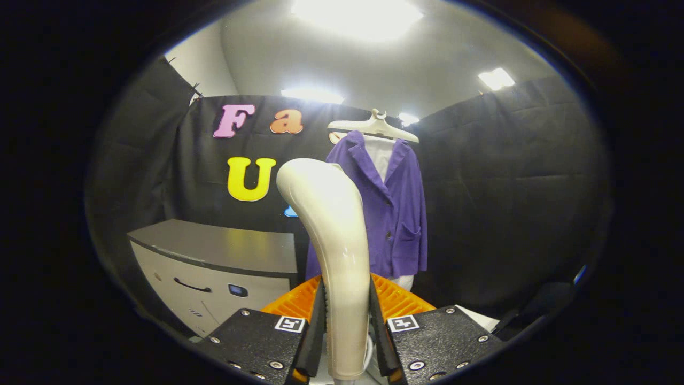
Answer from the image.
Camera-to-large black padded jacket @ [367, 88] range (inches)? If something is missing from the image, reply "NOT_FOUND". NOT_FOUND
Where in the image do you see the jacket, and how far from the camera (in inches)? If something is missing from the image, reply "NOT_FOUND". [393, 208], 22.0 inches
